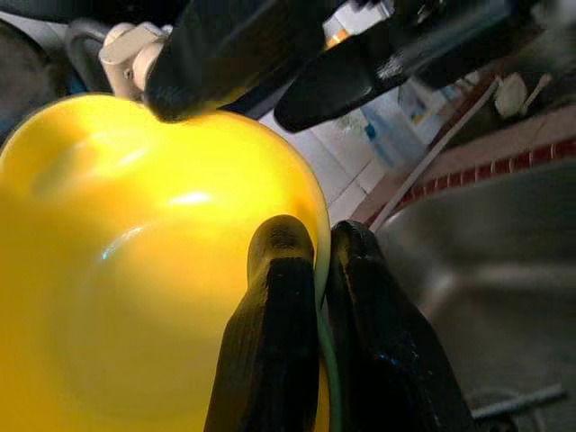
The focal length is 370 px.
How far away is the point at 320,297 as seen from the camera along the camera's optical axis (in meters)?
0.080

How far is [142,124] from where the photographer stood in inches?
5.37

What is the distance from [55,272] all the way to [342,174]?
1.586 feet

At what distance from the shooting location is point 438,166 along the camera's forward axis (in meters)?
0.470

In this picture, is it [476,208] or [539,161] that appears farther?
[476,208]

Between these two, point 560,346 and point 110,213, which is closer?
point 110,213

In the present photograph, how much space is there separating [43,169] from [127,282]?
0.174 feet

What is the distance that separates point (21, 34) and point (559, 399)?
606 mm

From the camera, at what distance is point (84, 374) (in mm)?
128

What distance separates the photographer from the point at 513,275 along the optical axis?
0.422 m

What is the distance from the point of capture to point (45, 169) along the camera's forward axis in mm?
137

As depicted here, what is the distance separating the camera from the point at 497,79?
0.612 metres

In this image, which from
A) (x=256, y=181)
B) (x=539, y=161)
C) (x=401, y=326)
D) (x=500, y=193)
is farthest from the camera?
(x=500, y=193)

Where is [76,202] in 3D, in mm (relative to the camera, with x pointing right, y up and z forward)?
(-85, 6, 143)

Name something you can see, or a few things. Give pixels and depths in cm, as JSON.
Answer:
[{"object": "thin yellow wall", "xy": [135, 271], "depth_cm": 14.3}]

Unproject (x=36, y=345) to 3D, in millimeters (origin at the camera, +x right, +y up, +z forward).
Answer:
(-89, -45, 127)

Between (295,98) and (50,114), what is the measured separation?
0.308 feet

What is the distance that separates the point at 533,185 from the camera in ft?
1.129
